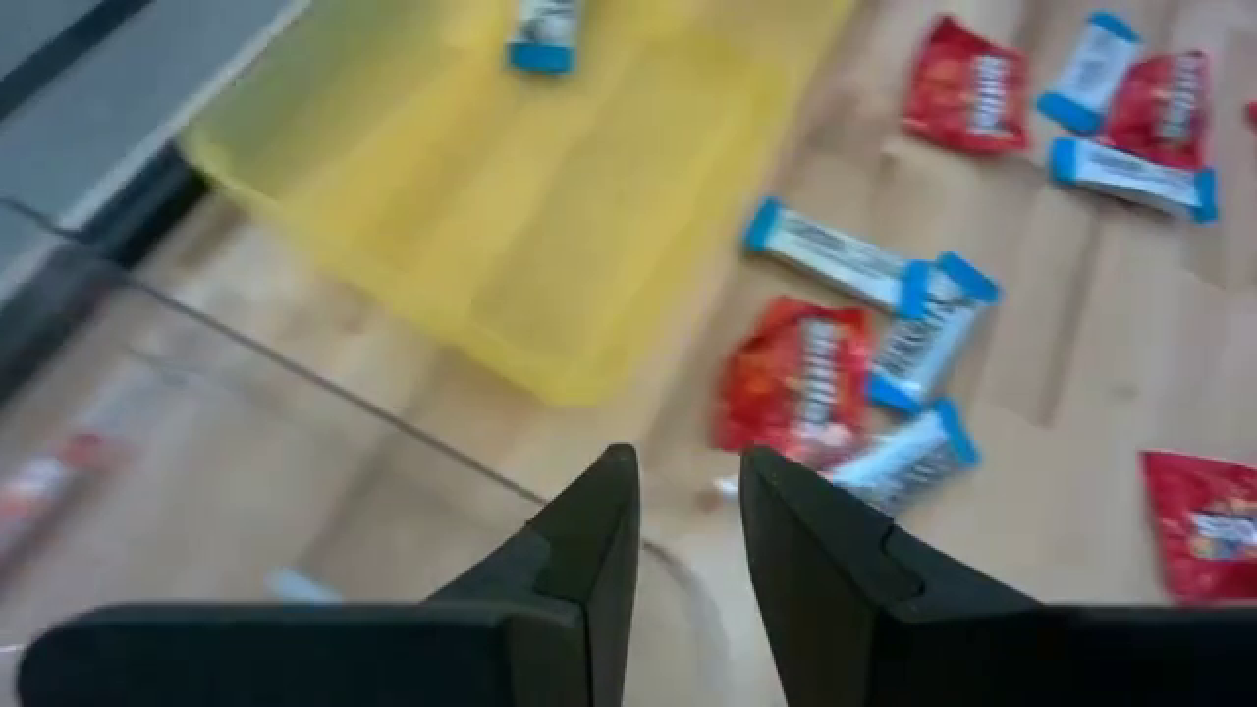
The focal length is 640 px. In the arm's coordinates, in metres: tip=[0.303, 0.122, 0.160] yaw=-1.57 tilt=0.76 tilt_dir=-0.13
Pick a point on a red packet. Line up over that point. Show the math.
Red packet: at (967, 91)
Going straight down, the gripper lands at: (611, 564)
Offset right in the picture ≈ 0.201 m
Offset up in the picture ≈ 0.263 m
Picture right, in the arm's axes = (cos(yaw), sin(yaw)) = (cos(-1.57), sin(-1.57)) = (0.001, -1.000)
Picture up, in the arm's axes = (-sin(yaw), cos(yaw)) = (1.000, 0.001)
Move = offset right × picture right + offset up × picture up = 0.201 × (0.001, -1.000) + 0.263 × (1.000, 0.001) = (0.263, -0.201) m
Goal = tip + move = (0.303, 0.122) + (0.263, -0.201) = (0.566, -0.079) m
Distance to move = √(0.263² + (-0.201)²) = 0.331 m
Lined up to begin with (within 0.02 m)? 0.331 ≥ 0.02, so no
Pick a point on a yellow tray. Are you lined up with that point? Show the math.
Yellow tray: at (513, 197)
Going straight down, the gripper lands at: (611, 564)
Offset right in the picture ≈ -0.052 m
Offset up in the picture ≈ 0.170 m
Picture right, in the arm's axes = (cos(yaw), sin(yaw)) = (cos(-1.57), sin(-1.57)) = (0.001, -1.000)
Picture up, in the arm's axes = (-sin(yaw), cos(yaw)) = (1.000, 0.001)
Move = offset right × picture right + offset up × picture up = -0.052 × (0.001, -1.000) + 0.170 × (1.000, 0.001) = (0.170, 0.052) m
Goal = tip + move = (0.303, 0.122) + (0.170, 0.052) = (0.473, 0.174) m
Distance to move = √(0.170² + 0.052²) = 0.178 m
Lined up (within 0.02 m)? 0.178 ≥ 0.02, so no
